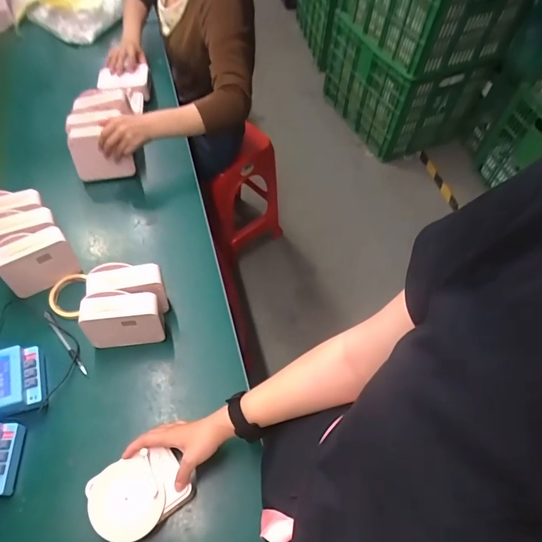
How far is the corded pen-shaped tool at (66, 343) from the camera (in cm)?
68.0
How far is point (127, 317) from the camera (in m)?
0.626
